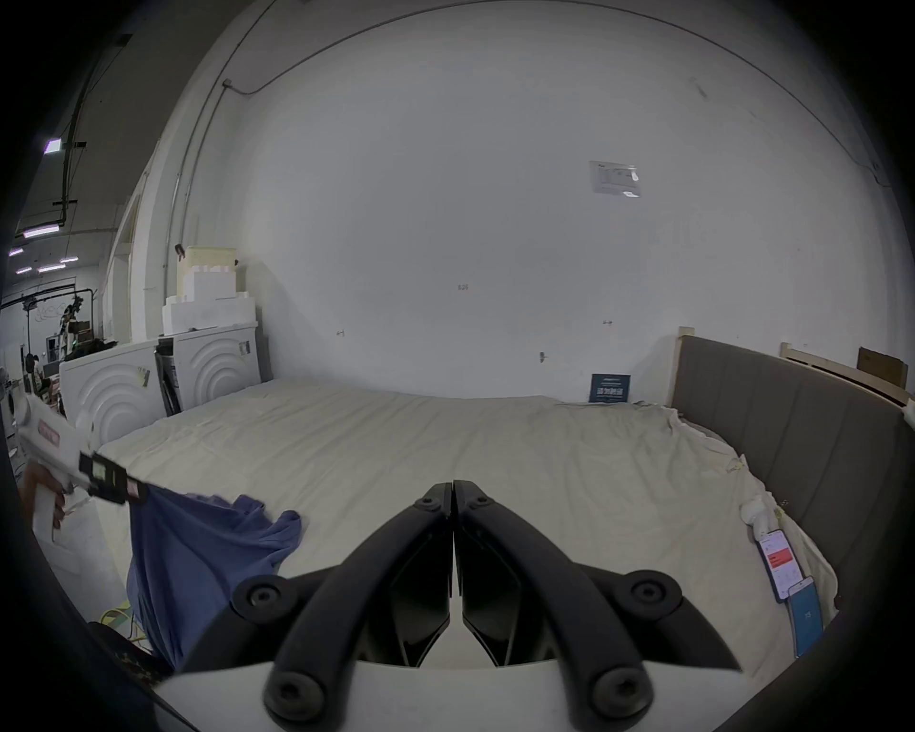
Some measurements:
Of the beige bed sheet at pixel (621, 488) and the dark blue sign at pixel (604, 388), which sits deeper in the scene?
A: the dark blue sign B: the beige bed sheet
A
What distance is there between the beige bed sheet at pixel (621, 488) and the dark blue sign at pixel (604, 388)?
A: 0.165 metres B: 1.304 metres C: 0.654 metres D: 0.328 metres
C
